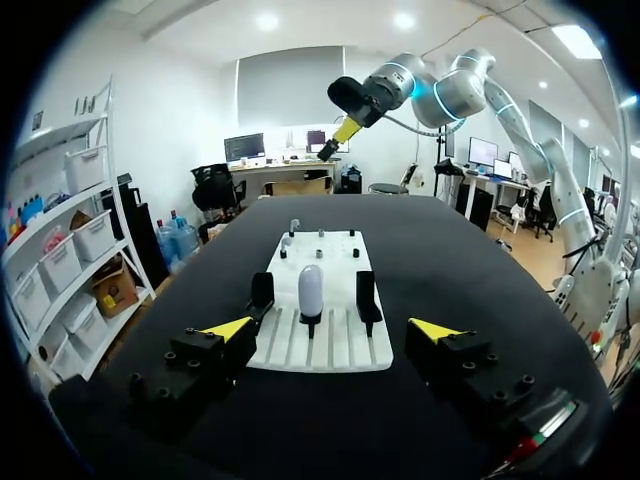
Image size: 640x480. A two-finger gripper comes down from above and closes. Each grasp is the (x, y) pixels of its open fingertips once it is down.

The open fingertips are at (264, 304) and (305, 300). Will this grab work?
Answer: No

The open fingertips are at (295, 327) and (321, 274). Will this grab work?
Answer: Yes

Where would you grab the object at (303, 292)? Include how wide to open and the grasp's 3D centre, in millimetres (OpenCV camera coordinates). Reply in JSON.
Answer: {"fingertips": [[289, 301], [333, 301]], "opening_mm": 46, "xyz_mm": [-19, 59, 209]}

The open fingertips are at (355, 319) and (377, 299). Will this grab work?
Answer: No

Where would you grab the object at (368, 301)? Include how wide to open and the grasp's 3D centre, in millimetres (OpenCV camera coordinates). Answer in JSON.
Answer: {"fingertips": [[348, 309], [385, 308]], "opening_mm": 42, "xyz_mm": [41, 72, 222]}

